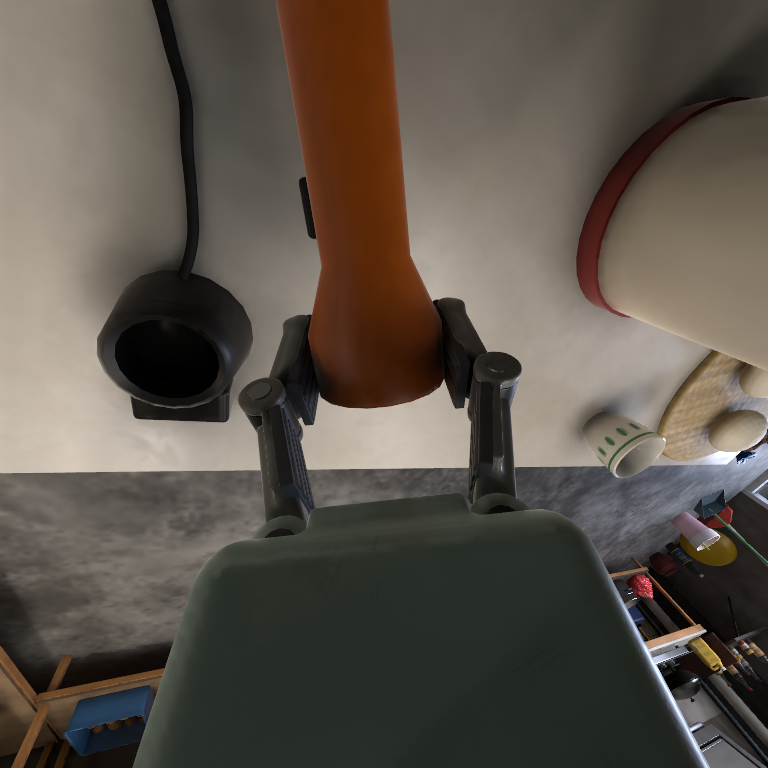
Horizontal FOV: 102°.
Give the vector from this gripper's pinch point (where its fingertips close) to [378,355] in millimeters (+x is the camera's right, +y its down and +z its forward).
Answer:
(1, 7, -33)

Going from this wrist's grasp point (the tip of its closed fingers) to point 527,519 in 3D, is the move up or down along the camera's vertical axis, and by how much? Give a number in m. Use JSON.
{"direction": "down", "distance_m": 0.040}

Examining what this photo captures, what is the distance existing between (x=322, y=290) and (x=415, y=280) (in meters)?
0.033

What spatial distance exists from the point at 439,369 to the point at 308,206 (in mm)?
76

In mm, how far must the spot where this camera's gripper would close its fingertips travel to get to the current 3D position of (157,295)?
133

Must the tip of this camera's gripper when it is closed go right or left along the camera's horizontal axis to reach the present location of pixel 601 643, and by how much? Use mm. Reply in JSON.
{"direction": "right", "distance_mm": 32}

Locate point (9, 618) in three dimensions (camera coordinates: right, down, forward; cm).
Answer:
(-175.6, 109.9, 145.1)

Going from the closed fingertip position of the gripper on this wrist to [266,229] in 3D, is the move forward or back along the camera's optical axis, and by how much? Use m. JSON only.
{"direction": "forward", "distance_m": 0.062}

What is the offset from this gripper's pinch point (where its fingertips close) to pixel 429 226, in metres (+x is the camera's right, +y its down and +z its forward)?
(0.036, -0.096, 0.087)

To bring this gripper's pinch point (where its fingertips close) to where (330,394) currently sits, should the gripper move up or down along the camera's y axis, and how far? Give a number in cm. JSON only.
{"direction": "down", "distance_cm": 2.1}

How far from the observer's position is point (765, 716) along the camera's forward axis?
9.568 ft

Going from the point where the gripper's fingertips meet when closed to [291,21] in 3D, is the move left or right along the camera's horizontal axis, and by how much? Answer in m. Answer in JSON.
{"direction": "left", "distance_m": 0.023}

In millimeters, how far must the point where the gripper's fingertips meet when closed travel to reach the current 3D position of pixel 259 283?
125

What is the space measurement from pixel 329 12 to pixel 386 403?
4.32 inches

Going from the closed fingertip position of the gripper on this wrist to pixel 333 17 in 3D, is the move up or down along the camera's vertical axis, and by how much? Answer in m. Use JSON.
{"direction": "up", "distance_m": 0.081}

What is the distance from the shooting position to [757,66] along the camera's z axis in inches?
8.74

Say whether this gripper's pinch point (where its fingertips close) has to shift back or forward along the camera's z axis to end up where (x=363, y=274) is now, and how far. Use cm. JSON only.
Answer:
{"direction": "back", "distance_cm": 3.3}

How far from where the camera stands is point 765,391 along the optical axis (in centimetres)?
39.2

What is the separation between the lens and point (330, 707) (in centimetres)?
3.9

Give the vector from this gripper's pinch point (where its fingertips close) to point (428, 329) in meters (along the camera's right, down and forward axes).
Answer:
(0.019, -0.002, -0.027)
